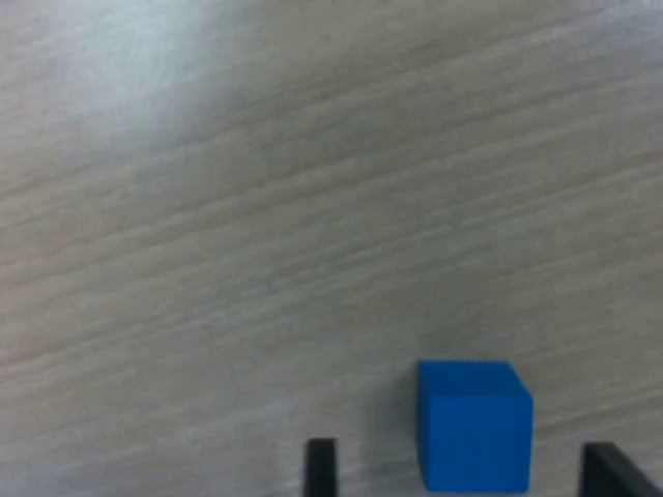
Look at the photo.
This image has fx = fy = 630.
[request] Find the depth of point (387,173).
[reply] Maybe 0.171 meters.
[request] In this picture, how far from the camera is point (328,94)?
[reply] Its depth is about 0.168 meters.
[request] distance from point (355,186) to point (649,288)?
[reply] I get 0.084 meters.
